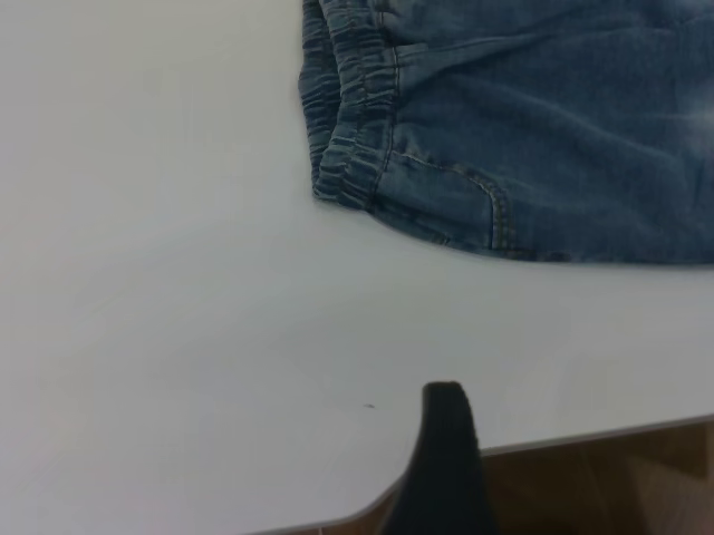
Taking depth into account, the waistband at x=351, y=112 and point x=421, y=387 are 177 mm apart.
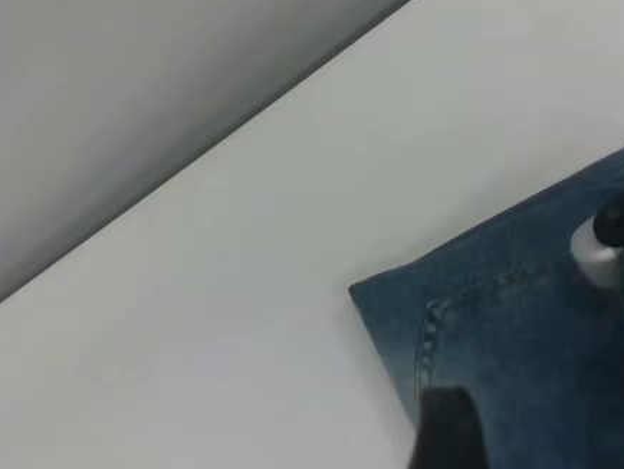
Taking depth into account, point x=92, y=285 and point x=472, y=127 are 232 mm apart.
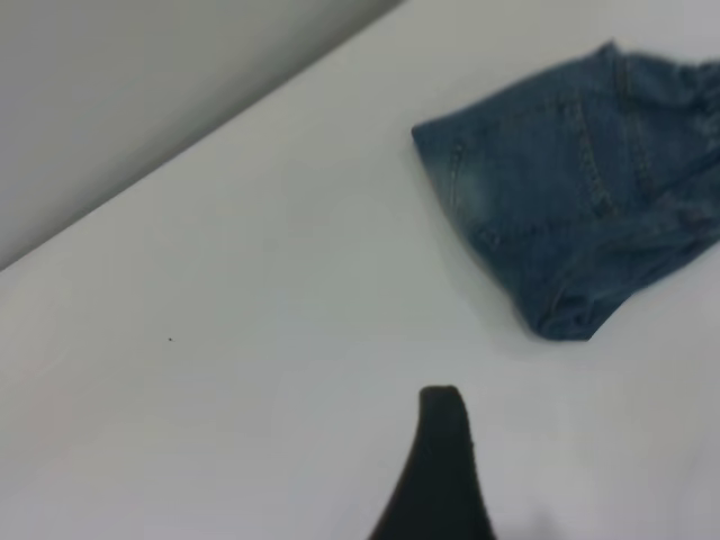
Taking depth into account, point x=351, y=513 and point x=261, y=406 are 103 mm apart.
